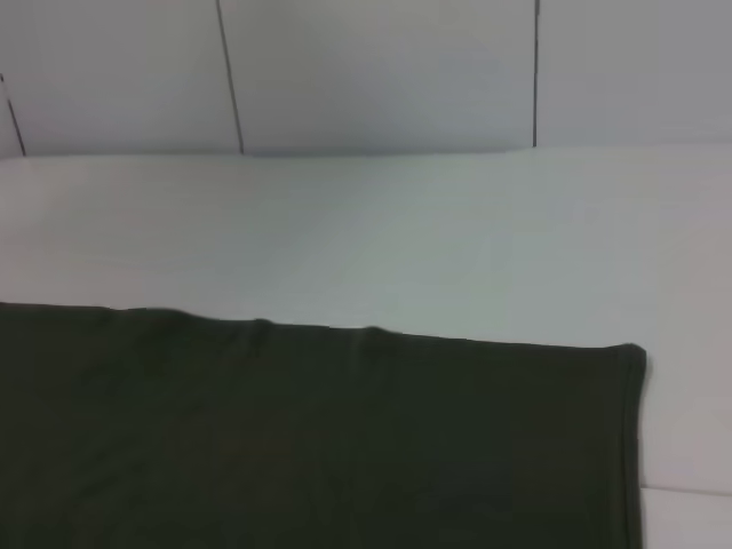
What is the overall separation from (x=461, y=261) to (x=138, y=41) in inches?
23.29

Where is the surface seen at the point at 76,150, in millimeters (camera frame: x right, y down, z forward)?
(-435, -186, 1025)

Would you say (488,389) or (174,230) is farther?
(174,230)

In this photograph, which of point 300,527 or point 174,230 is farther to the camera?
point 174,230

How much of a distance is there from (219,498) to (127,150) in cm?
77.2

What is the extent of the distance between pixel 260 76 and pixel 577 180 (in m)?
0.415

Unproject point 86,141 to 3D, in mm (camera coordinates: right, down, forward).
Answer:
(-414, -197, 1011)

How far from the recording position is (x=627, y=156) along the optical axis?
0.791 metres

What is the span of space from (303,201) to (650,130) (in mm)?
402

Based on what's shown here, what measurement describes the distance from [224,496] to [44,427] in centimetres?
13.8

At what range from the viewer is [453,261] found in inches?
22.43

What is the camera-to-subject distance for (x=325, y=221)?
684mm

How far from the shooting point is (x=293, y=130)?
0.896 m

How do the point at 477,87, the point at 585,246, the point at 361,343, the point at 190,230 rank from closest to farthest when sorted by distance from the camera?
the point at 361,343
the point at 585,246
the point at 190,230
the point at 477,87

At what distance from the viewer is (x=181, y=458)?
0.363m

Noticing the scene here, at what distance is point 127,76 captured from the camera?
3.090ft

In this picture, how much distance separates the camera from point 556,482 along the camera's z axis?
323 millimetres

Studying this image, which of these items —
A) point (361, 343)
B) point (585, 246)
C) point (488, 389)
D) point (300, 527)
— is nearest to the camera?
point (300, 527)

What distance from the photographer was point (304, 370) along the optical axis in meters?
0.433

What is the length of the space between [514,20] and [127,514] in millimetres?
642

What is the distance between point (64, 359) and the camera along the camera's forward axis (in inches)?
18.67

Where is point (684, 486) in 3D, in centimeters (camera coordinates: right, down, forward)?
(14.0, 9.4, 31.5)

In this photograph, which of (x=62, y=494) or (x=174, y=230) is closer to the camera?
(x=62, y=494)
